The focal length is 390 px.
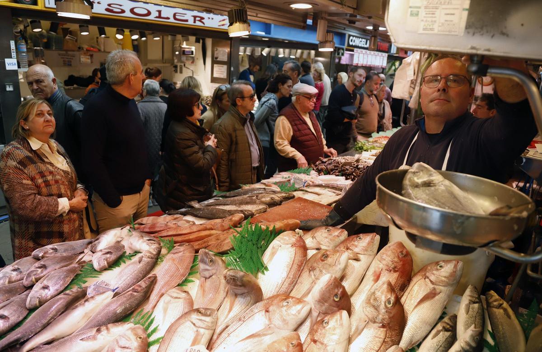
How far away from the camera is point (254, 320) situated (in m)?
1.79

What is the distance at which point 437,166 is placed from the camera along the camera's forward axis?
2502 millimetres

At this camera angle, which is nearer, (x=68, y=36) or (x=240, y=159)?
(x=240, y=159)

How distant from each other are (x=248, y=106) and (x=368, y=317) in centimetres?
409

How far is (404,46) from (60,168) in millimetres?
3531

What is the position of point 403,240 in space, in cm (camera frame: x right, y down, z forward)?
(76, 37, 228)

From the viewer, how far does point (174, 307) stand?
1.98m

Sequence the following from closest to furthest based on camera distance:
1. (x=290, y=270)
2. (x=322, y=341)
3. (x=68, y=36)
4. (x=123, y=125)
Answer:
(x=322, y=341) < (x=290, y=270) < (x=123, y=125) < (x=68, y=36)

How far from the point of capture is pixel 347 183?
4.64m

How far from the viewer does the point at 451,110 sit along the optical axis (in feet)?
8.21

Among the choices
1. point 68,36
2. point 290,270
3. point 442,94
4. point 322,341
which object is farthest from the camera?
point 68,36

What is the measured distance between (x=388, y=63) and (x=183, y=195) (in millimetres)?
17735

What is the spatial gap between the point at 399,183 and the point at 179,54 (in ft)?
29.9

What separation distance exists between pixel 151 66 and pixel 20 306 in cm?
817

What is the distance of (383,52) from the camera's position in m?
17.5

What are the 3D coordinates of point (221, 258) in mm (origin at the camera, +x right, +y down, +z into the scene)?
(-292, 485, 2320)

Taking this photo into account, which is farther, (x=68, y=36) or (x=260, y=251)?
(x=68, y=36)

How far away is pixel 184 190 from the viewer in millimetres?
4914

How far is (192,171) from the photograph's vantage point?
4863 mm

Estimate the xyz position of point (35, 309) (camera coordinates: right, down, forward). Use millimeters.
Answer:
(-1244, 706, 2076)

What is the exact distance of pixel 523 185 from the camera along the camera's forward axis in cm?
428

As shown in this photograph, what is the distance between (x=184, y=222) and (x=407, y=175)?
86.8 inches

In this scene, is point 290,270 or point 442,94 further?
point 442,94
